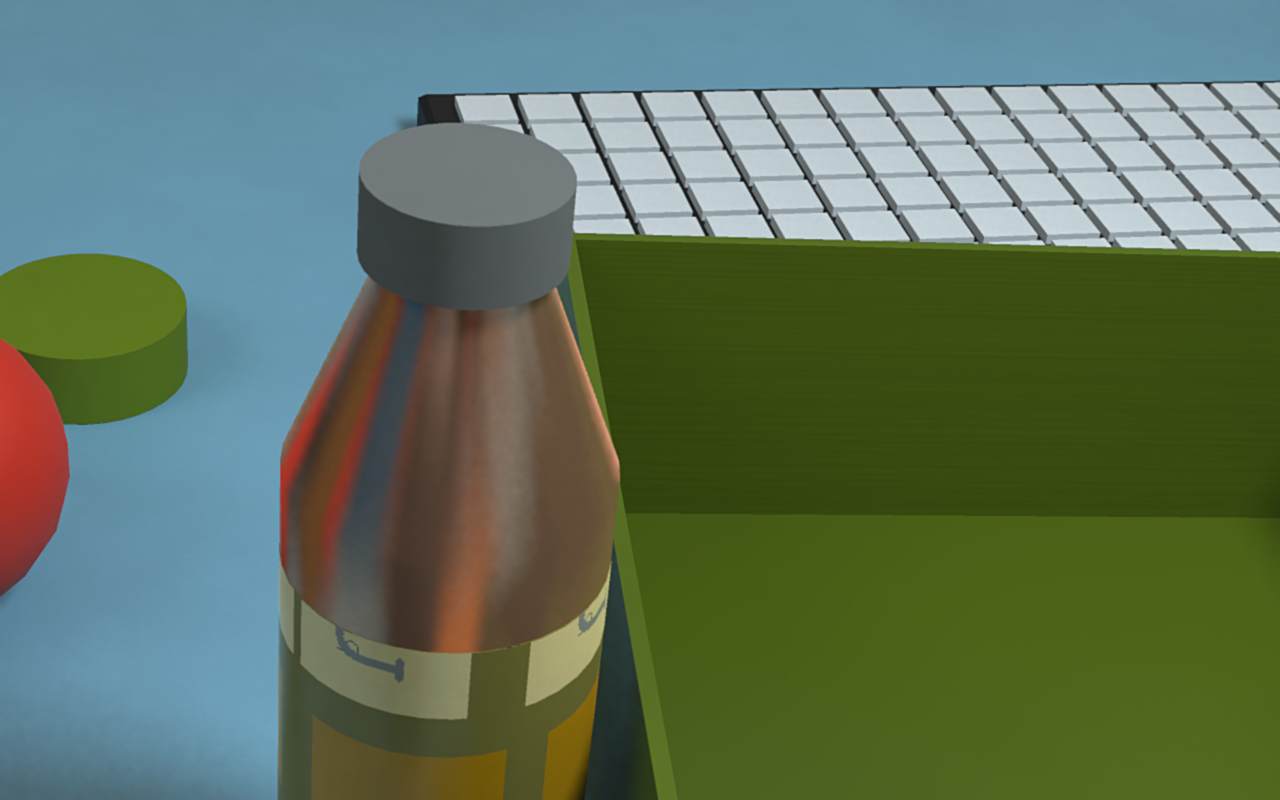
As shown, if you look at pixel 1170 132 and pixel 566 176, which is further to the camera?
pixel 1170 132

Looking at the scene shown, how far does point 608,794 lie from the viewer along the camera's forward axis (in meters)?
0.375

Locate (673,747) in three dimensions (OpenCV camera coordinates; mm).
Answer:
(7, 70, 438)

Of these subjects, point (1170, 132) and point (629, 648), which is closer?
point (629, 648)

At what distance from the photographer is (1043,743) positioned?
0.449 meters

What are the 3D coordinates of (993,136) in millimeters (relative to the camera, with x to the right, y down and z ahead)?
(106, -79, 654)

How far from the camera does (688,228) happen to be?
0.588 metres

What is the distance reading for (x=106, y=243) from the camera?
58.5 centimetres

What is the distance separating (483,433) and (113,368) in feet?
0.759

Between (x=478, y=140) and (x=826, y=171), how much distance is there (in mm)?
327

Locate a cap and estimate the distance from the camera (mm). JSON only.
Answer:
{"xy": [98, 333], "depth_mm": 514}

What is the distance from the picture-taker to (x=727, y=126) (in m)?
0.642

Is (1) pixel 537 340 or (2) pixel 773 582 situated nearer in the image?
(1) pixel 537 340

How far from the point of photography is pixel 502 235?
0.946 feet

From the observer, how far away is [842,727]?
44.7 cm

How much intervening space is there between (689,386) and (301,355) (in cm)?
11.7

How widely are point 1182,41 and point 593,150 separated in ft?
0.855

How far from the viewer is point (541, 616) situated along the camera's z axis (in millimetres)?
316
